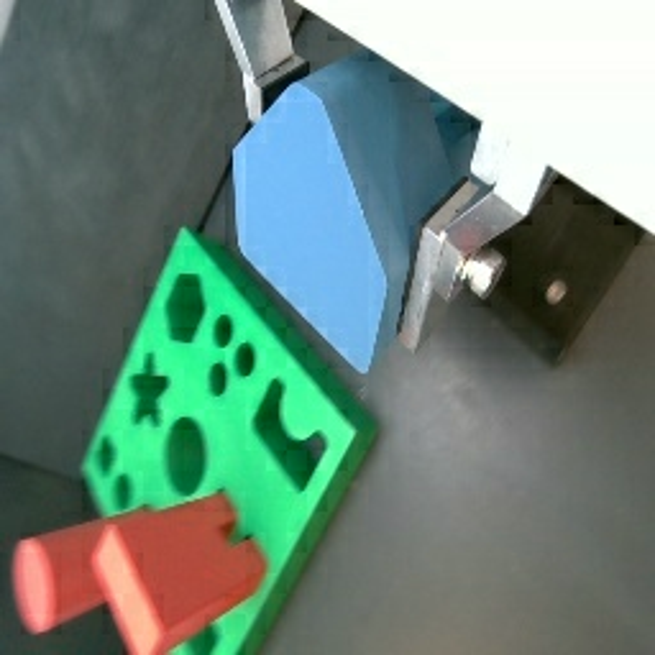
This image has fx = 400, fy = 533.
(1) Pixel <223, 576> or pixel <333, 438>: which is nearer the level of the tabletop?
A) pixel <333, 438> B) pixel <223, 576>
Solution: A)
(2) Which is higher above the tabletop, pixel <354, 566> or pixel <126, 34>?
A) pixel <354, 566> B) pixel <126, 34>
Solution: B)
